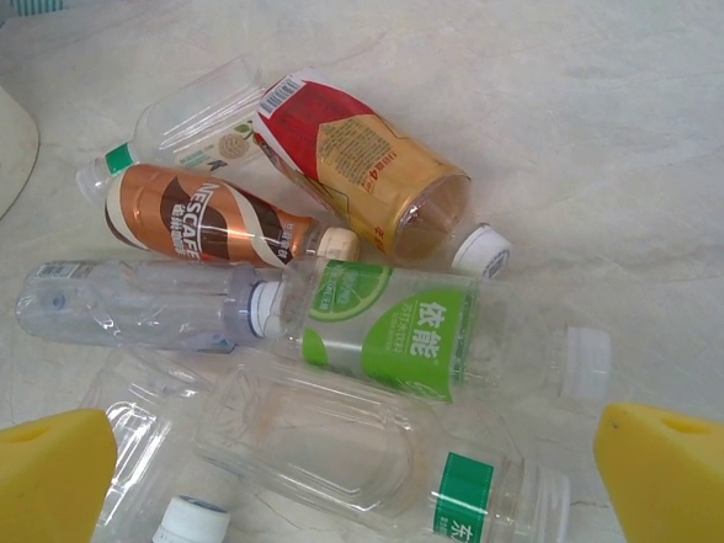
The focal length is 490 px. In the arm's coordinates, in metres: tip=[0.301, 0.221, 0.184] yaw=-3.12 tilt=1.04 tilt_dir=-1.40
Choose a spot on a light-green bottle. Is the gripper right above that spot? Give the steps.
Light-green bottle: at (387, 334)
Spot straight below the gripper: (428, 495)
Error right in the image ≈ -0.011 m
Error up in the image ≈ 0.066 m
Image right, in the arm's axes = (cos(yaw), sin(yaw)) = (cos(-3.12), sin(-3.12)) = (-1.000, -0.022)
Image up, in the arm's axes = (-sin(yaw), cos(yaw)) = (0.022, -1.000)
Move = error right × image right + error up × image up = -0.011 × (-1.000, -0.022) + 0.066 × (0.022, -1.000) = (0.012, -0.066) m
Goal = tip + move = (0.301, 0.221) + (0.012, -0.066) = (0.313, 0.155) m
Length of the move = √(0.012² + (-0.066)²) = 0.067 m
Lined up (within 0.02 m)? 0.067 ≥ 0.02, so no
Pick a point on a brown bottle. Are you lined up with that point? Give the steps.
Brown bottle: at (191, 217)
Spot straight below the gripper: (428, 495)
Error right in the image ≈ -0.127 m
Error up in the image ≈ 0.154 m
Image right, in the arm's axes = (cos(yaw), sin(yaw)) = (cos(-3.12), sin(-3.12)) = (-1.000, -0.022)
Image up, in the arm's axes = (-sin(yaw), cos(yaw)) = (0.022, -1.000)
Move = error right × image right + error up × image up = -0.127 × (-1.000, -0.022) + 0.154 × (0.022, -1.000) = (0.130, -0.151) m
Goal = tip + move = (0.301, 0.221) + (0.130, -0.151) = (0.431, 0.070) m
Length of the move = √(0.130² + (-0.151)²) = 0.199 m
Lined up (within 0.02 m)? 0.199 ≥ 0.02, so no
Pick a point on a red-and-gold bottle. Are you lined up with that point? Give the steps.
Red-and-gold bottle: at (351, 168)
Spot straight below the gripper: (428, 495)
Error right in the image ≈ -0.024 m
Error up in the image ≈ 0.163 m
Image right, in the arm's axes = (cos(yaw), sin(yaw)) = (cos(-3.12), sin(-3.12)) = (-1.000, -0.022)
Image up, in the arm's axes = (-sin(yaw), cos(yaw)) = (0.022, -1.000)
Move = error right × image right + error up × image up = -0.024 × (-1.000, -0.022) + 0.163 × (0.022, -1.000) = (0.028, -0.162) m
Goal = tip + move = (0.301, 0.221) + (0.028, -0.162) = (0.329, 0.059) m
Length of the move = √(0.028² + (-0.162)²) = 0.164 m
Lined up (within 0.02 m)? 0.164 ≥ 0.02, so no
